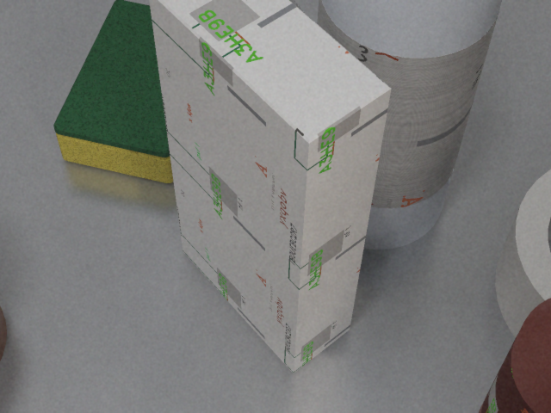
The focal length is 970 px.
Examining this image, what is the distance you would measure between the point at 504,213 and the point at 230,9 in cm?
23.9

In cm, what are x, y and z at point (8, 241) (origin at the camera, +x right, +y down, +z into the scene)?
(-14.0, 1.8, 51.0)

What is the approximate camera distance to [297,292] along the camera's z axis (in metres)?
0.401

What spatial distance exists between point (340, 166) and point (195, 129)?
0.247 feet

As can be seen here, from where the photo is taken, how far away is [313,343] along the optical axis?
1.509 feet

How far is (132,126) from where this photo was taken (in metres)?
0.514

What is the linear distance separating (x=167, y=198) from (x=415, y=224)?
0.442 ft

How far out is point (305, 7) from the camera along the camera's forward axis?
0.606m

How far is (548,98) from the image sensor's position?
56.8 cm

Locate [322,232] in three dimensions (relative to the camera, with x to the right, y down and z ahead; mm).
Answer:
(18, 10, 373)

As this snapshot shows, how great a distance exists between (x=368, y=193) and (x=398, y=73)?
0.175 feet

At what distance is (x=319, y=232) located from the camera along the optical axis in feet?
1.219

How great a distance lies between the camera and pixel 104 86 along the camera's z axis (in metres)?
0.529

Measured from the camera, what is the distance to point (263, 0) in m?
0.348

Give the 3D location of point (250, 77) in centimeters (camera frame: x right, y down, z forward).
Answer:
(-0.8, -4.4, 32.8)

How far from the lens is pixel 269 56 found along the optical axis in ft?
1.095

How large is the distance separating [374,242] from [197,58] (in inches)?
7.41

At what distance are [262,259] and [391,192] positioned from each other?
0.085 meters
